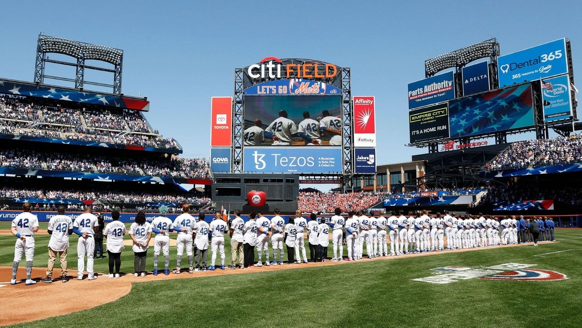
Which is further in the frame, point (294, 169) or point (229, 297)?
point (294, 169)

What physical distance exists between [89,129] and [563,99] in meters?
55.8

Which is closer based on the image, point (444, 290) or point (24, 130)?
point (444, 290)

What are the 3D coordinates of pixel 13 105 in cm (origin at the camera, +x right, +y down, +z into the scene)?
(-3398, -716, 5284)

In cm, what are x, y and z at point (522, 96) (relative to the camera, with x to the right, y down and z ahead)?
(2763, -801, 5150)

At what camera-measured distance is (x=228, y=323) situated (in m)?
6.64

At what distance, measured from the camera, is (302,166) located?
61.3m

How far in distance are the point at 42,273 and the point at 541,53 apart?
180 ft

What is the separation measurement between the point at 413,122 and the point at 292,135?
1776cm

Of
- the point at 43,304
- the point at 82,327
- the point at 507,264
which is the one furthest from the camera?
the point at 507,264

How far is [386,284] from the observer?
9.99m

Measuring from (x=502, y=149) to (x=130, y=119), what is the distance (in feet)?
163

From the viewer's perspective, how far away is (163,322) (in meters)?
6.70

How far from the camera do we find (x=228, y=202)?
5197 centimetres

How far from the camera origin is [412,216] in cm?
1914

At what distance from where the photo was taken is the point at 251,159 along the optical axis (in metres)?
61.2

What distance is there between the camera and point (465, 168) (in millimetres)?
56094

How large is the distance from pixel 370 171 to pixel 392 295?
55300 mm

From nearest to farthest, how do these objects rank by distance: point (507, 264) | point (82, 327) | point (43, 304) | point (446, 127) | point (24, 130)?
point (82, 327) < point (43, 304) < point (507, 264) < point (24, 130) < point (446, 127)

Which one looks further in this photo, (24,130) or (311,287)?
(24,130)

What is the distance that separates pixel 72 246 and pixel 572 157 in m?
45.2

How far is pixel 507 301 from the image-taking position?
796cm

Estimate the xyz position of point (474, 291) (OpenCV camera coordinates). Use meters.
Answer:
(3.79, 2.63, 8.88)
